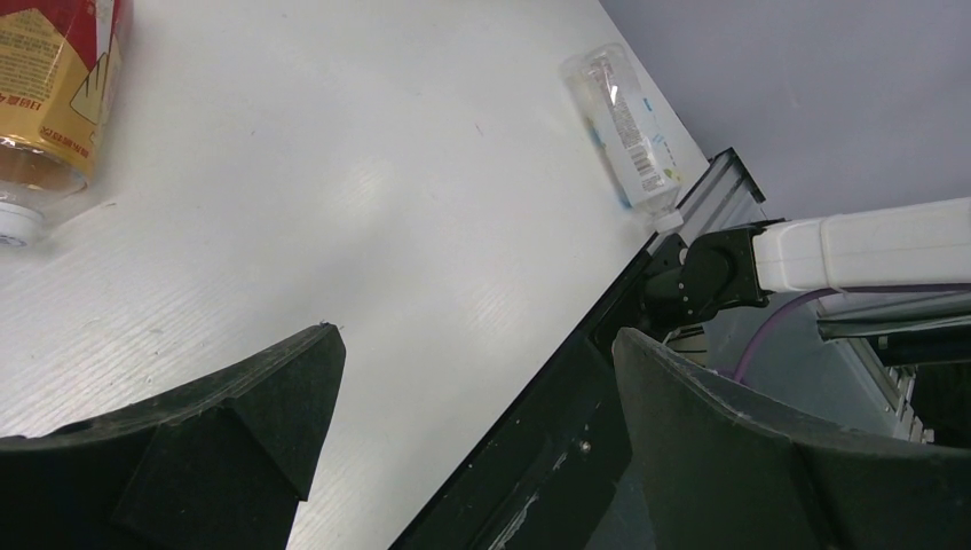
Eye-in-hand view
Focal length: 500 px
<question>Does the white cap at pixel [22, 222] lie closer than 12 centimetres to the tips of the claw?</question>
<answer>No.</answer>
